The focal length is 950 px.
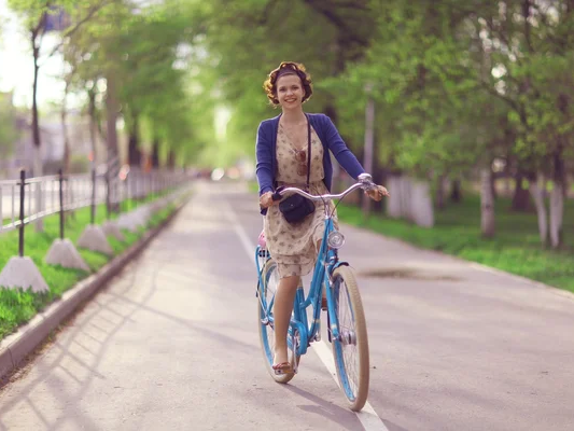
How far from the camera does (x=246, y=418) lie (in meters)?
5.32

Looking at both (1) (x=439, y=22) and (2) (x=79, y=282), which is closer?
(2) (x=79, y=282)

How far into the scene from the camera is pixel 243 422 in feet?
17.1

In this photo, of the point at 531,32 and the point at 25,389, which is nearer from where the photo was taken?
the point at 25,389

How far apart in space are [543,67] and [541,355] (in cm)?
781

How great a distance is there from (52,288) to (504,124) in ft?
33.4

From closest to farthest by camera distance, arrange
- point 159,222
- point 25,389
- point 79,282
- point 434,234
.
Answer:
point 25,389
point 79,282
point 434,234
point 159,222

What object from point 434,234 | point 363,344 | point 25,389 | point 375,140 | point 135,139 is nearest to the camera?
point 363,344

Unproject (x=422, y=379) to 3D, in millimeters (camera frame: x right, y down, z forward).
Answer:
(916, 1108, 6378)

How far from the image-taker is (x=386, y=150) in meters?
35.1

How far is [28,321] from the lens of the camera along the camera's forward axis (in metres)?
8.14

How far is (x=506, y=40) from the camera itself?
638 inches

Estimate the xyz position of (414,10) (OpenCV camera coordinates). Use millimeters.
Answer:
(2412, -3894, 17941)

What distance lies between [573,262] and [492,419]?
9840 mm

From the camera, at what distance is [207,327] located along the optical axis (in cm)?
880

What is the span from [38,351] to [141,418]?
2593mm

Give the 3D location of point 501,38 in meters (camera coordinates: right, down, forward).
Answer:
(3.71, -3.07, 16.36)

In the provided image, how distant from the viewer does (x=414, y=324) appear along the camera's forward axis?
8.90 m

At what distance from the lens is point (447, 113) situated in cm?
1789

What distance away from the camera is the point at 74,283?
1102 centimetres

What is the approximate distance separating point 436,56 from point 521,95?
173 centimetres

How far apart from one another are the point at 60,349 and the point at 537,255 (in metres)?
10.3

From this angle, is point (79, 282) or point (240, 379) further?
point (79, 282)
